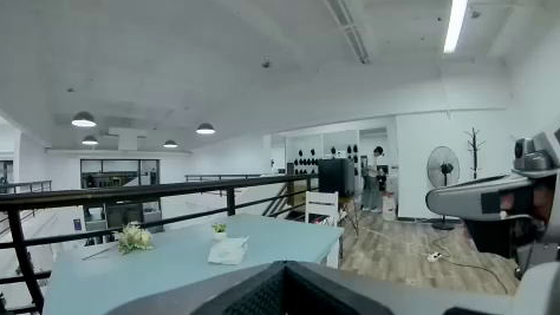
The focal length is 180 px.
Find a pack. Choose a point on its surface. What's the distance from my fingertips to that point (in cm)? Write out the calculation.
Where the fingertips would meet: at (294, 252), depth ≈ 11.0 cm
Pack: at (228, 249), depth ≈ 60.6 cm
Ahead = object depth - fingertip depth = 60.6 - 11.0 = 49.6 cm
Right of the fingertips ≈ -20.6 cm
Down from the fingertips ≈ 23.4 cm
Distance = sqrt(ahead^2 + right^2 + down^2) = sqrt(49.6^2 + (-20.6)^2 + 23.4^2) = 58.6 cm
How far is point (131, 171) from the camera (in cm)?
517.2
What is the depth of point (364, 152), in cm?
514.3
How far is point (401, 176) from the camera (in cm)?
325.9
